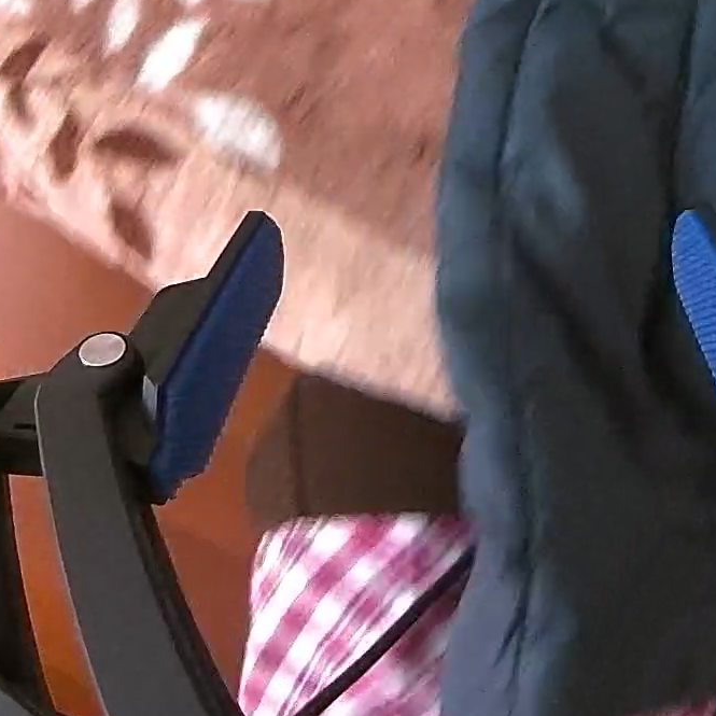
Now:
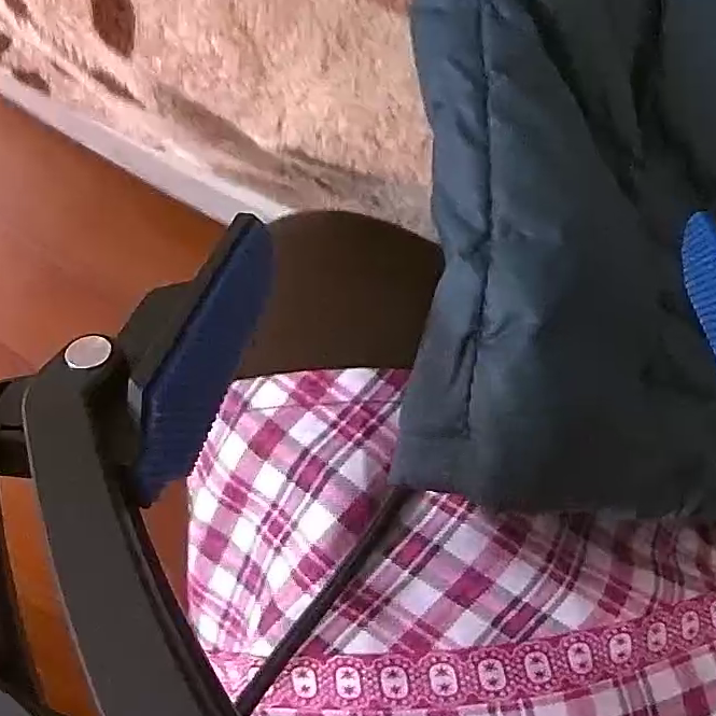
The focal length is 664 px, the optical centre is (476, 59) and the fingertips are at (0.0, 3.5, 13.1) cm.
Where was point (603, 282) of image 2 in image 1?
[628, 560]
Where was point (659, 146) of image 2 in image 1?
[664, 396]
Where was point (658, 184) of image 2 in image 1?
[664, 431]
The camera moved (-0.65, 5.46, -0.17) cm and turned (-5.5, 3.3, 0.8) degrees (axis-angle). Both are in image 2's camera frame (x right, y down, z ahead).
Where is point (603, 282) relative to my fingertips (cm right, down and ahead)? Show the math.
In image 1: (628, 560)
Lens distortion: too large to triangulate
Depth ≈ 13.8 cm
Right of the camera ≈ 2.8 cm
Down from the camera ≈ 4.9 cm
Offset = (right, down, depth) − fingertips = (2.8, 4.9, 13.8) − (0.0, 3.5, 13.1) = (2.8, 1.4, 0.7) cm
Between the fingers? maybe
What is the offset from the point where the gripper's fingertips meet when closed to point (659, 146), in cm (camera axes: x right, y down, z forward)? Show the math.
In image 1: (664, 396)
Lens distortion: too large to triangulate
Depth ≈ 17.6 cm
Right of the camera ≈ 5.0 cm
Down from the camera ≈ 2.4 cm
Offset = (right, down, depth) − fingertips = (5.0, 2.4, 17.6) − (0.0, 3.5, 13.1) = (5.0, -1.1, 4.5) cm
Between the fingers? no
